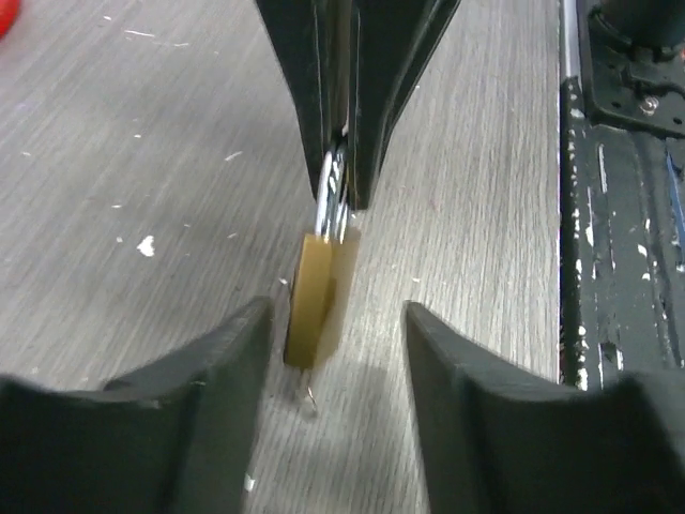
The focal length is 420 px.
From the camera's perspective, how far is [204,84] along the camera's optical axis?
0.241m

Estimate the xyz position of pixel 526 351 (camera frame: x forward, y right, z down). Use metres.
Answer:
(0.186, 0.082, 0.041)

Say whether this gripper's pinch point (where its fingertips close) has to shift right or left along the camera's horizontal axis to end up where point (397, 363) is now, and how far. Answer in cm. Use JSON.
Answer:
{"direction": "right", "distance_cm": 2.5}

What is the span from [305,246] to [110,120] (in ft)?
0.549

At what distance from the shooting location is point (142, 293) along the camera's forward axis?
0.176 metres

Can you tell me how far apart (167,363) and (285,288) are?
0.100 meters

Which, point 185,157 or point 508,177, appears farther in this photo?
point 508,177

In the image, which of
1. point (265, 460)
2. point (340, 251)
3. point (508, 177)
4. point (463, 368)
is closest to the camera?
point (463, 368)

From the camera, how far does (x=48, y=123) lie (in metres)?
0.213

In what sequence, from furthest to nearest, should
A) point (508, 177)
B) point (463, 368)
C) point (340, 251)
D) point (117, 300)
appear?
point (508, 177)
point (117, 300)
point (340, 251)
point (463, 368)

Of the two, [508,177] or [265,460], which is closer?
[265,460]

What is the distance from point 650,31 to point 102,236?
361mm

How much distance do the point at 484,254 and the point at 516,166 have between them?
0.221 ft

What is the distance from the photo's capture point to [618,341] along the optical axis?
0.194 m

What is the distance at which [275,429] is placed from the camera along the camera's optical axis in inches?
6.20

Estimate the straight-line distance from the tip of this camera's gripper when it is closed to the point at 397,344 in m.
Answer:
0.045

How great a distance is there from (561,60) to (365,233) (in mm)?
221

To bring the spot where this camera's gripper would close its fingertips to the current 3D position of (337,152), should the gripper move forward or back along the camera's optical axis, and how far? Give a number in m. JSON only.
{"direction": "back", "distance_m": 0.026}

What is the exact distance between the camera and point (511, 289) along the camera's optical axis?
20.1cm

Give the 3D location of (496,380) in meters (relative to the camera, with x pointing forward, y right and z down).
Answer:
(0.077, 0.028, 0.022)

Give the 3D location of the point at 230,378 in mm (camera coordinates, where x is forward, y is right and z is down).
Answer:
(89, -24, 26)

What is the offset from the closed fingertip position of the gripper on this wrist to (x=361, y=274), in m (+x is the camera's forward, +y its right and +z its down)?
(0.045, 0.011, -0.010)

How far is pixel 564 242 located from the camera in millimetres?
222

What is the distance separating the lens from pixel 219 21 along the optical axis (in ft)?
0.885

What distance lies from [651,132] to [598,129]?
3.4 cm

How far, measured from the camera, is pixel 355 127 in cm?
11.5
